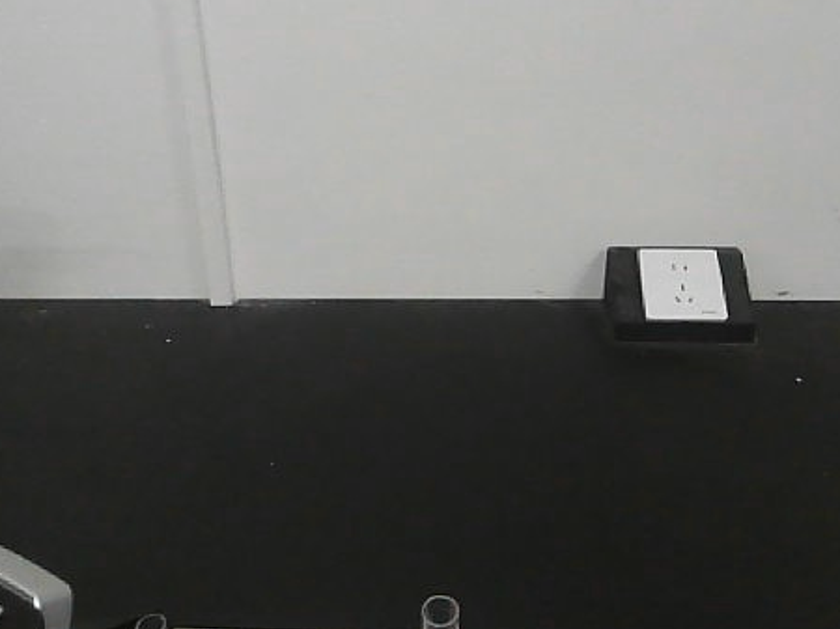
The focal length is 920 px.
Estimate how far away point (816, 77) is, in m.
0.949
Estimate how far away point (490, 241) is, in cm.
102.4
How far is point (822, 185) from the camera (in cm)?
99.8
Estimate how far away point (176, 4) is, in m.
0.907
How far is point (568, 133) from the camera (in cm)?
96.8
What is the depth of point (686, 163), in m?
0.978
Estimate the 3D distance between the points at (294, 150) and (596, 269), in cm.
35.9
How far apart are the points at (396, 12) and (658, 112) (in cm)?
28.7
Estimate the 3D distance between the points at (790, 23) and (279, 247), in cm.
59.0
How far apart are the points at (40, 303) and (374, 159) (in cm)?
43.0
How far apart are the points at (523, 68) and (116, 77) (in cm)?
42.2
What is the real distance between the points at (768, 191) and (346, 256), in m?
0.469
